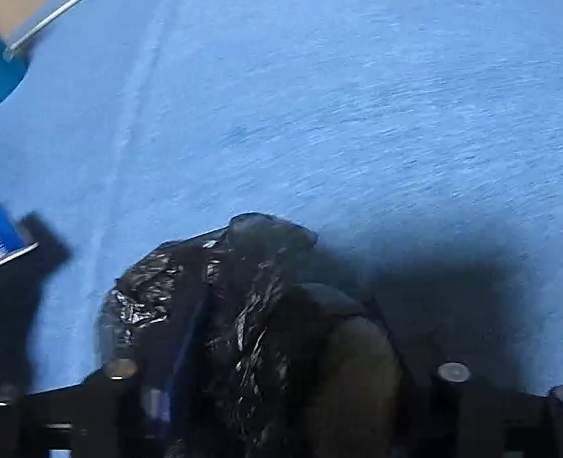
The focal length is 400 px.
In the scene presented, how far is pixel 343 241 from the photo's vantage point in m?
0.15

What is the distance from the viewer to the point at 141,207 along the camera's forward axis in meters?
0.20

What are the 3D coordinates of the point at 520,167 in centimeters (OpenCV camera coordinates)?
(9.6, -2.2, 14.0)

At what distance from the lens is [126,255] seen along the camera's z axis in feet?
0.61

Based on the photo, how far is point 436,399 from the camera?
0.251 ft

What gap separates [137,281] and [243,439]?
0.06 metres

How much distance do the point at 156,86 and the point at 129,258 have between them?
0.410 ft

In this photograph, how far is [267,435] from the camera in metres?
0.09

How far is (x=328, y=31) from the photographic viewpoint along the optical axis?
0.706ft

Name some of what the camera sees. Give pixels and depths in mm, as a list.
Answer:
- crumpled black plastic bag (250, 276): 115 mm

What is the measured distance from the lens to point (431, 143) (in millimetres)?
159

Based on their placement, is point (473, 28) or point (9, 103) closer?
point (473, 28)

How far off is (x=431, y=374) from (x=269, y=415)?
39 millimetres

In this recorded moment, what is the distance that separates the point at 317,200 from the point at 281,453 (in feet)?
0.34

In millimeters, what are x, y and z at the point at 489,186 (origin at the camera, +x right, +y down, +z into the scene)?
(81, -15, 142)

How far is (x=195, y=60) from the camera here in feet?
0.80

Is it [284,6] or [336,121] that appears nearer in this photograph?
[336,121]
